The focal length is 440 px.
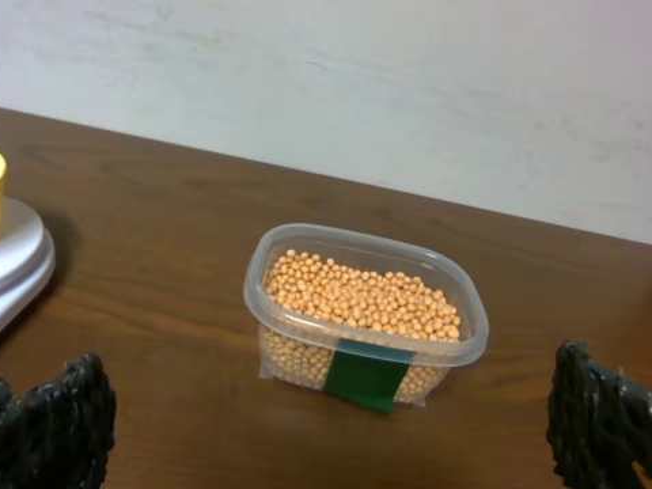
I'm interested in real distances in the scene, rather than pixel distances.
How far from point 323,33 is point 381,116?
12.5 centimetres

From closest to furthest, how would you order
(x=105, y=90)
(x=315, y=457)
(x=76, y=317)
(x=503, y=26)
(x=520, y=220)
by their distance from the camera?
(x=315, y=457), (x=76, y=317), (x=503, y=26), (x=105, y=90), (x=520, y=220)

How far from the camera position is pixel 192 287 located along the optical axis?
0.37m

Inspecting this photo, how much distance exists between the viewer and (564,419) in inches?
3.36

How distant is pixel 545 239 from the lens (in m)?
0.58

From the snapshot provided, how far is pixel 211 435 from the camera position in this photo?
25.8 cm

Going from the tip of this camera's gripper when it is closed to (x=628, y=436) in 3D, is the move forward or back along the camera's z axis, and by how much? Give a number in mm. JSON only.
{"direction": "back", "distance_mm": 27}

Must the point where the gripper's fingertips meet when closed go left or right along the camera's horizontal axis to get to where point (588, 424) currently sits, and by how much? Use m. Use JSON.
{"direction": "right", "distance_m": 0.047}

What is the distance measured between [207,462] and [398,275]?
0.18 m

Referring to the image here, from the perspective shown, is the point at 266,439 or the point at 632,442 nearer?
the point at 632,442

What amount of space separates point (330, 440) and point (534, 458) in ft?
0.44

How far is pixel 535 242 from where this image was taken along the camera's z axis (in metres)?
0.56

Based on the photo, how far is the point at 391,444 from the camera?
27.5cm

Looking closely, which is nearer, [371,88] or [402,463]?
[402,463]

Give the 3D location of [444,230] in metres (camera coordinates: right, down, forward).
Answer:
(0.146, -0.018, 0.542)

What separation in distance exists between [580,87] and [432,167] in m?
0.21

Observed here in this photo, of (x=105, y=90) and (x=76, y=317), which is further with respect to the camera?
(x=105, y=90)

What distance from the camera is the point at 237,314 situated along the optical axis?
0.35 m

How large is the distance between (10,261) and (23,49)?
0.39m

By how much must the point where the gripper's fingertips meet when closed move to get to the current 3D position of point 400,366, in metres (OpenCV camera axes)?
(0.045, 0.039, 0.170)

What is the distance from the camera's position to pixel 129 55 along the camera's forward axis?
540mm

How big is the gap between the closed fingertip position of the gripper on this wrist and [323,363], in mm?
184

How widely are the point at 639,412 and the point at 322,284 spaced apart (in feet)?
0.82

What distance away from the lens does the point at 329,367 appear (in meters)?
0.28

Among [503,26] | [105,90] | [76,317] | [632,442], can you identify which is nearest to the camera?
[632,442]

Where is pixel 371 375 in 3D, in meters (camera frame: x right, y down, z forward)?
(0.028, 0.081, 0.274)

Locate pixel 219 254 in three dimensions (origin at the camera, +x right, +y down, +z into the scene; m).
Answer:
(-0.100, 0.009, 0.412)
